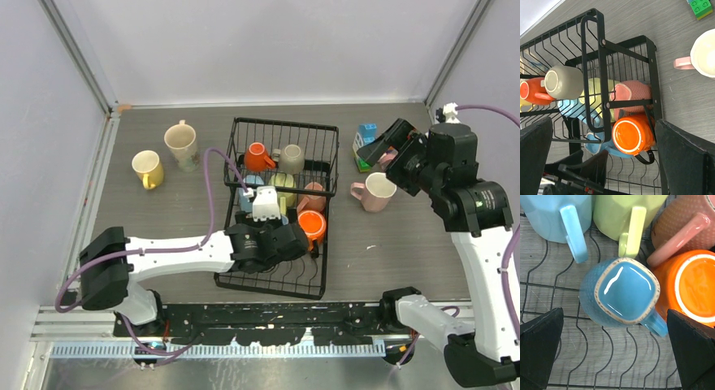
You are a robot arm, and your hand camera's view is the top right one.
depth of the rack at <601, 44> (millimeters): 260
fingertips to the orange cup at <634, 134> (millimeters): 239
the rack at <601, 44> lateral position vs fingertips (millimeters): left 4
